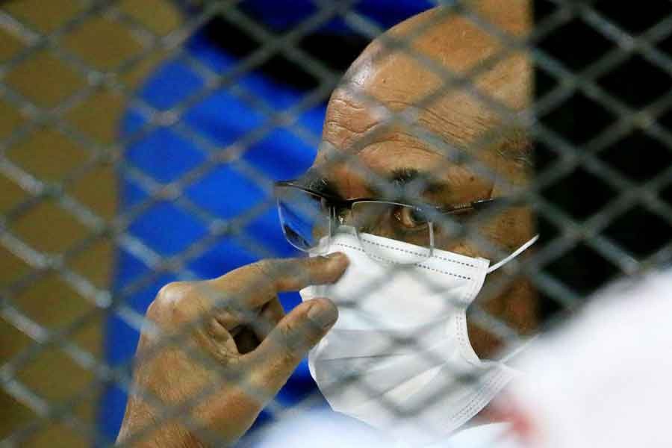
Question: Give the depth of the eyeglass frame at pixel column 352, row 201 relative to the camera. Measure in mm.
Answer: approximately 1039 mm

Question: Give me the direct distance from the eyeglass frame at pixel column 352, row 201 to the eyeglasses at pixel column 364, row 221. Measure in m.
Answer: approximately 0.017 m

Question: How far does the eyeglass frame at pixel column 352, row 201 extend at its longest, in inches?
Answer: approximately 5.6 in

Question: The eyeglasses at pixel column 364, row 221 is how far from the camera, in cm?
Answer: approximately 103.1 cm

